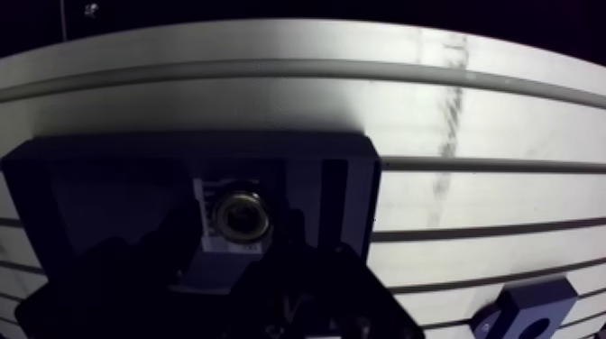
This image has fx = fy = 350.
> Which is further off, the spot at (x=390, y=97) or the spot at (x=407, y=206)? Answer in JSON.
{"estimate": "spot at (x=407, y=206)"}
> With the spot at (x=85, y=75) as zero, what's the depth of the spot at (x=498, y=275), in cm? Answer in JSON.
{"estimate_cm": 7.0}
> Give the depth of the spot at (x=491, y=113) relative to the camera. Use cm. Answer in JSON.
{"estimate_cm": 16.8}
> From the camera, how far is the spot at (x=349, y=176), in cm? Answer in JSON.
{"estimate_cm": 15.5}
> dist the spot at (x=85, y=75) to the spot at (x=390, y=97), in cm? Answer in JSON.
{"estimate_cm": 16.5}
